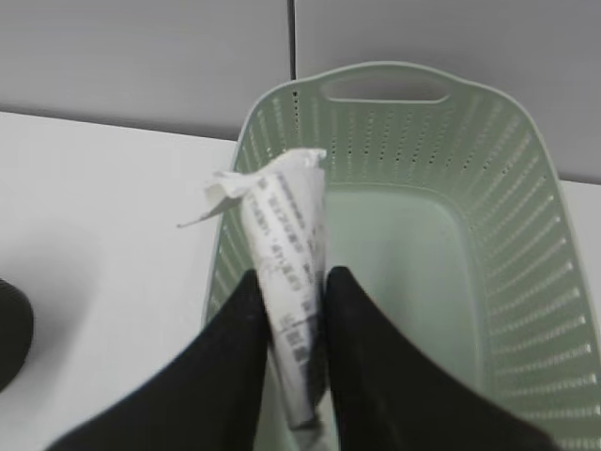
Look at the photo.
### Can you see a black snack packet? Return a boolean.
false

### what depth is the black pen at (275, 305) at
can't see any black pen

